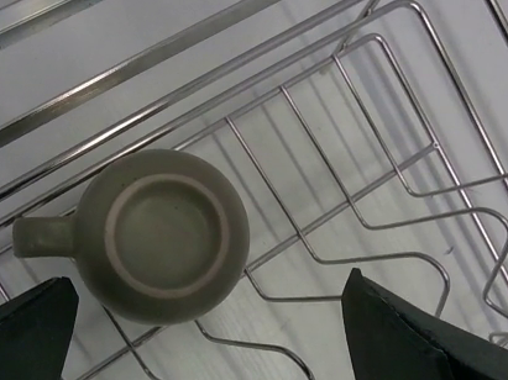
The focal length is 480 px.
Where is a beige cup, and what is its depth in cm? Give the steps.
Position in the image: (155, 237)
Opposite edges: (98, 176), (184, 320)
Span in the image = sqrt((184 - 98)^2 + (320 - 176)^2) = 168 px
Real span ≈ 5.6 cm
Distance = focal length * real span / span in the image = 480 * 5.6 / 168 = 16.0 cm
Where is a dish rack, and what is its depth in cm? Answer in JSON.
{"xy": [323, 123], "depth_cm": 25.5}
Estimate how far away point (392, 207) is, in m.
0.264
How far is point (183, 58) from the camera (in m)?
0.238
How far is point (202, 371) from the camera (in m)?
0.239
